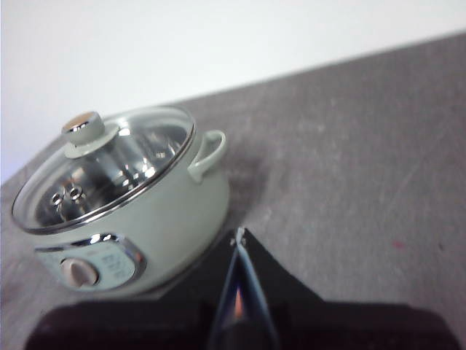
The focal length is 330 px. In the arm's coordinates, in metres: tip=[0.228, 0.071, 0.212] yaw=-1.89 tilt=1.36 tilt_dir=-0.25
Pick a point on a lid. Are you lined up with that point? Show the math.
Lid: at (112, 157)
Where the gripper would land, going straight down: below the picture
Offset right in the picture ≈ -0.173 m
Offset up in the picture ≈ 0.234 m
Picture right, in the arm's axes = (cos(yaw), sin(yaw)) = (cos(-1.89), sin(-1.89)) = (-0.314, -0.949)
Picture up, in the arm's axes = (-sin(yaw), cos(yaw)) = (0.949, -0.314)
Move = offset right × picture right + offset up × picture up = -0.173 × (-0.314, -0.949) + 0.234 × (0.949, -0.314) = (0.276, 0.091) m
Target = tip + move = (0.228, 0.071) + (0.276, 0.091) = (0.504, 0.162) m
Distance to move = √(0.276² + 0.091²) = 0.291 m
Lined up (within 0.02 m)? 0.291 ≥ 0.02, so no
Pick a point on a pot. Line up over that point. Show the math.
Pot: at (127, 204)
Where the gripper would land, going straight down: below the picture
Offset right in the picture ≈ -0.135 m
Offset up in the picture ≈ 0.150 m
Picture right, in the arm's axes = (cos(yaw), sin(yaw)) = (cos(-1.89), sin(-1.89)) = (-0.314, -0.949)
Picture up, in the arm's axes = (-sin(yaw), cos(yaw)) = (0.949, -0.314)
Move = offset right × picture right + offset up × picture up = -0.135 × (-0.314, -0.949) + 0.150 × (0.949, -0.314) = (0.185, 0.081) m
Target = tip + move = (0.228, 0.071) + (0.185, 0.081) = (0.413, 0.152) m
Distance to move = √(0.185² + 0.081²) = 0.202 m
Lined up to begin with (within 0.02 m)? 0.202 ≥ 0.02, so no
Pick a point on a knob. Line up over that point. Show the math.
Knob: at (80, 273)
Where the gripper would land, going straight down: below the picture
Offset right in the picture ≈ -0.203 m
Offset up in the picture ≈ 0.121 m
Picture right, in the arm's axes = (cos(yaw), sin(yaw)) = (cos(-1.89), sin(-1.89)) = (-0.314, -0.949)
Picture up, in the arm's axes = (-sin(yaw), cos(yaw)) = (0.949, -0.314)
Move = offset right × picture right + offset up × picture up = -0.203 × (-0.314, -0.949) + 0.121 × (0.949, -0.314) = (0.179, 0.155) m
Target = tip + move = (0.228, 0.071) + (0.179, 0.155) = (0.407, 0.226) m
Distance to move = √(0.179² + 0.155²) = 0.237 m
Lined up to begin with (within 0.02 m)? 0.237 ≥ 0.02, so no
